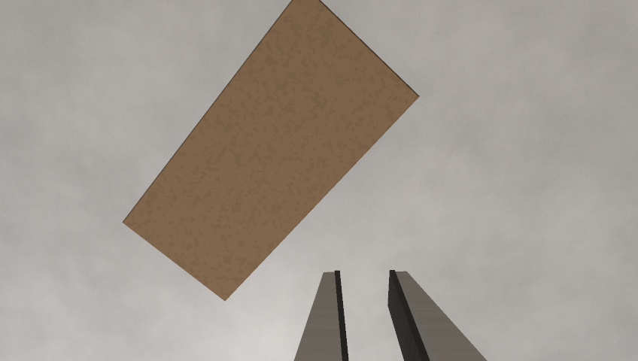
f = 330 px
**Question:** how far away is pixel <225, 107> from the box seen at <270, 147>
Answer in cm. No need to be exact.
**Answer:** ~3 centimeters

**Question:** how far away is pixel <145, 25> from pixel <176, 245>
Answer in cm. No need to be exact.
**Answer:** ~13 centimeters

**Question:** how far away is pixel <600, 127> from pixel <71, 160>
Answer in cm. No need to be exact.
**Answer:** ~32 centimeters

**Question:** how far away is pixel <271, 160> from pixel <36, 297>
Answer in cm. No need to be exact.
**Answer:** ~22 centimeters

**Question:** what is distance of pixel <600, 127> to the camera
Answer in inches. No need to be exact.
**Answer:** Approximately 7 inches.

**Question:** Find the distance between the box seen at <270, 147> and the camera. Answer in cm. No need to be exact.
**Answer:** Around 17 centimeters.

